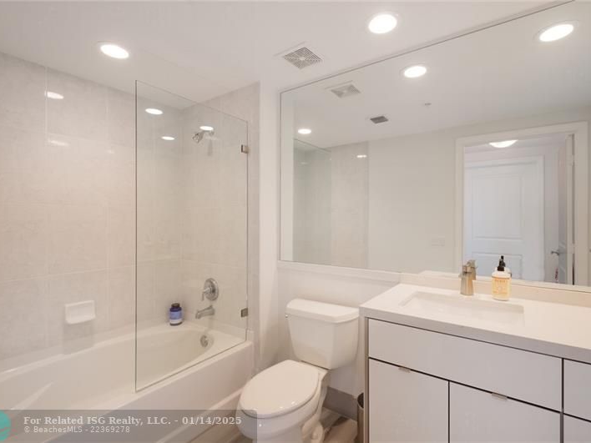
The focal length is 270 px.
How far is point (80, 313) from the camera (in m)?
1.85
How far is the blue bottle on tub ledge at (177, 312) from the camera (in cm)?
209.0
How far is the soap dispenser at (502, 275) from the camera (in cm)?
131.3
